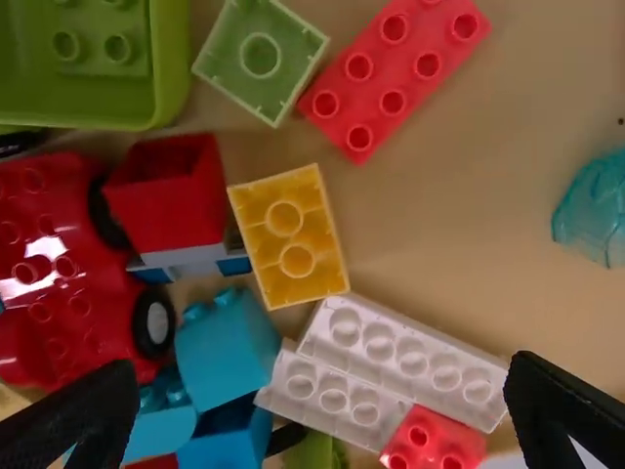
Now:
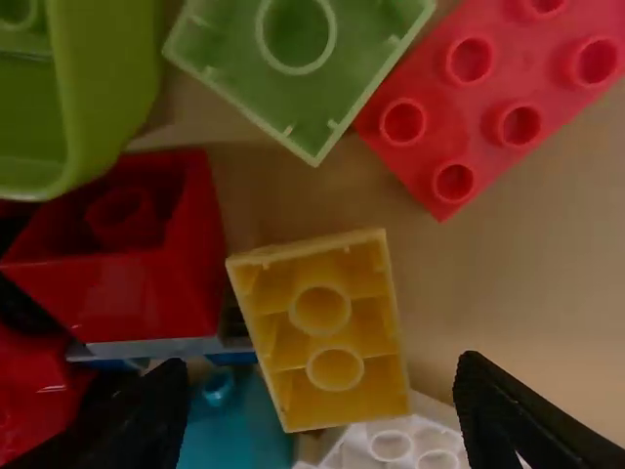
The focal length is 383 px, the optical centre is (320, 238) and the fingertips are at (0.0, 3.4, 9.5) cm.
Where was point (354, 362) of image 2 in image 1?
[308, 256]
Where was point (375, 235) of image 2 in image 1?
[311, 166]
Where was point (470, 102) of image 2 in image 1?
[362, 90]
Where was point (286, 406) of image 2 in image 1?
[268, 290]
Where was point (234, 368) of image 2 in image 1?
[235, 283]
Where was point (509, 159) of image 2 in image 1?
[389, 122]
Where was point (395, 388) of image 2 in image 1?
[335, 272]
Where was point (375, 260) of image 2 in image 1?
[313, 182]
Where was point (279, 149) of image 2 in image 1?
[257, 128]
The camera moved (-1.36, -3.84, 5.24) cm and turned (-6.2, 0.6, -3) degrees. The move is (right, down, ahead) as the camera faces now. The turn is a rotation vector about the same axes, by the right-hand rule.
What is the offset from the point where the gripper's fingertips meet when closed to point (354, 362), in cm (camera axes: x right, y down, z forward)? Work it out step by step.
Match in image 1: (308, 256)
Lens distortion: small
With the camera's turn undone = (308, 256) rotated by (6.2, -0.6, 3) degrees = (304, 214)
Parallax in y = 214 − 362 = -148 px
Pixels from centre = 214 − 238 = -24 px
Depth = (focal length × move down − pixels from centre × move ahead) ÷ parallax = (383 × (-3.84) − (-24) × 5.24) ÷ (-148) = (-1470.72 − (-125.76)) ÷ (-148) = -1344.96 ÷ (-148) = 9.1 cm
Right of the camera = (x − centre x) × depth ÷ focal length = (354 − 320) × 9.1 ÷ 383 = 0.8 cm
Down from the camera = (y − centre y) × depth ÷ focal length = (362 − 238) × 9.1 ÷ 383 = 2.9 cm
Offset = (right, down, depth) − fingertips = (0.8, 2.9, 9.1) − (0.0, 3.4, 9.5) = (0.8, -0.5, -0.4) cm
Would the fingertips close on that exact spot? yes
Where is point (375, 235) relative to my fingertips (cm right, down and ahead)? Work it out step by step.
Match in image 1: (311, 166)
Lens distortion: small
With the camera's turn undone = (311, 166) rotated by (6.2, -0.6, 3) degrees = (312, 122)
Parallax in y = 122 − 235 = -113 px
Pixels from centre = 122 − 238 = -116 px
Depth = (focal length × move down − pixels from centre × move ahead) ÷ parallax = (383 × (-3.84) − (-116) × 5.24) ÷ (-113) = (-1470.72 − (-607.84)) ÷ (-113) = -862.88 ÷ (-113) = 7.6 cm
Right of the camera = (x − centre x) × depth ÷ focal length = (375 − 320) × 7.6 ÷ 383 = 1.1 cm
Down from the camera = (y − centre y) × depth ÷ focal length = (235 − 238) × 7.6 ÷ 383 = -0.1 cm
Offset = (right, down, depth) − fingertips = (1.1, -0.1, 7.6) − (0.0, 3.4, 9.5) = (1.1, -3.5, -1.9) cm
Would the fingertips close on that exact spot? no
